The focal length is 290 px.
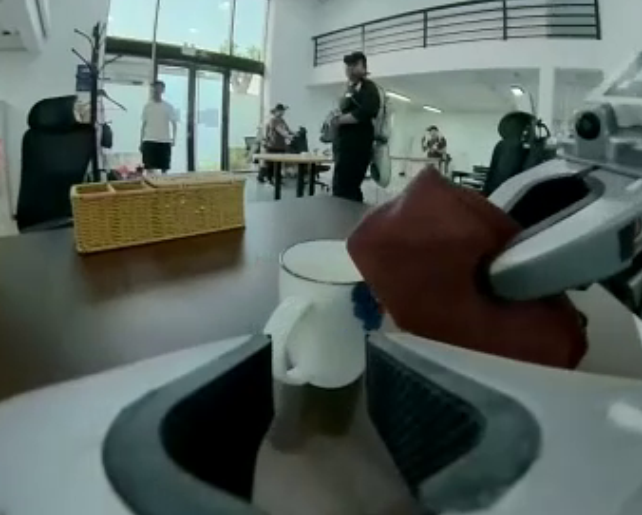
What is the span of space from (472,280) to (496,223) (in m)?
0.03

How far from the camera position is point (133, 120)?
13.514 ft

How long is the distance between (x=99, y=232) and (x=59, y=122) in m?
1.17

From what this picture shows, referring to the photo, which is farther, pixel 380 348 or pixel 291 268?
pixel 291 268

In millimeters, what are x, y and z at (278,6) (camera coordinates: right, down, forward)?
(-965, -5491, 4728)

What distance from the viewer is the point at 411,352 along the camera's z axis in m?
0.10

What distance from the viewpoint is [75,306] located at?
0.26m

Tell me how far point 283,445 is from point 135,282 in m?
0.27

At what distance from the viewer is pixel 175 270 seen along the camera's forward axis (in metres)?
0.37

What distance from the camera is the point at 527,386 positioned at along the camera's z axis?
0.06m

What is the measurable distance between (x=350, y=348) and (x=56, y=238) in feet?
1.76

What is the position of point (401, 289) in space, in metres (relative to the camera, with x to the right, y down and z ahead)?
(0.038, 0.016, 0.137)

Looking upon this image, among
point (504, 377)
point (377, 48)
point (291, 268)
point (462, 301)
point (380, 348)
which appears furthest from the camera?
point (377, 48)

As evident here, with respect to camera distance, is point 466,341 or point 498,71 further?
point 498,71

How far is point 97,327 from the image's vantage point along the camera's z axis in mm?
238

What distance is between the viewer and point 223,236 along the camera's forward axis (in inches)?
19.86

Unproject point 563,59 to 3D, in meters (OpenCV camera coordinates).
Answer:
(3.444, -2.535, 2.625)

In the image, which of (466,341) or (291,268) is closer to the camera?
(466,341)

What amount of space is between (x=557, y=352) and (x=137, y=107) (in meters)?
5.85

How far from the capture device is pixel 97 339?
8.83 inches

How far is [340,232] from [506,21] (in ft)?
16.25

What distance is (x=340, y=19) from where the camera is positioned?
4.96 meters

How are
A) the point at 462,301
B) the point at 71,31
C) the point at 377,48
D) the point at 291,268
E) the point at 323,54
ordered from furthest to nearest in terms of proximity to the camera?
1. the point at 323,54
2. the point at 377,48
3. the point at 71,31
4. the point at 291,268
5. the point at 462,301
